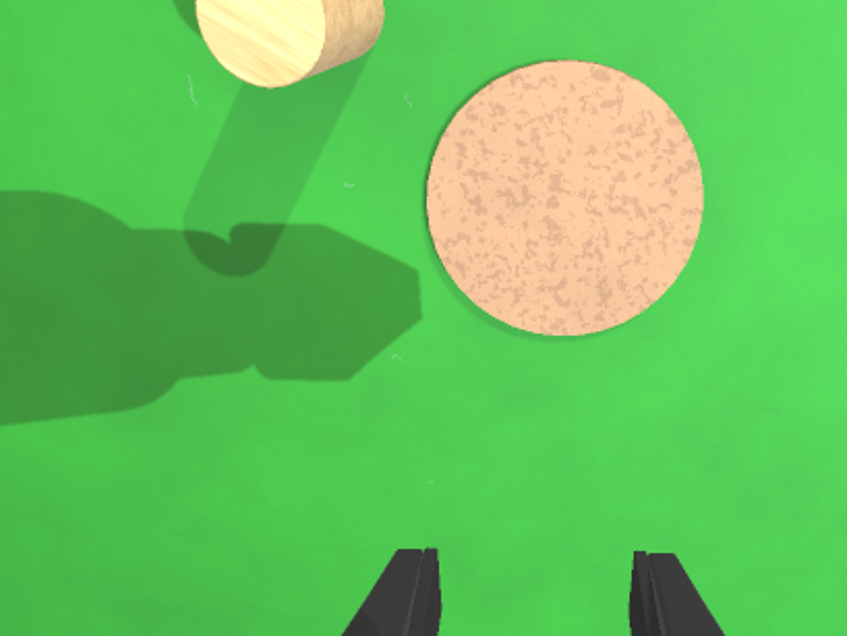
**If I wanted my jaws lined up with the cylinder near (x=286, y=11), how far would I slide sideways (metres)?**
left 0.057 m

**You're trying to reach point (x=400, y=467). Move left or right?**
left

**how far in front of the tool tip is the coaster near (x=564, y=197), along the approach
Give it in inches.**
5.5 in

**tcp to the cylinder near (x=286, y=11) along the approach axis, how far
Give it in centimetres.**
8.6 cm

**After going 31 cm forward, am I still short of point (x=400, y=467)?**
no

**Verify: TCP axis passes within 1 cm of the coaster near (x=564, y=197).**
no

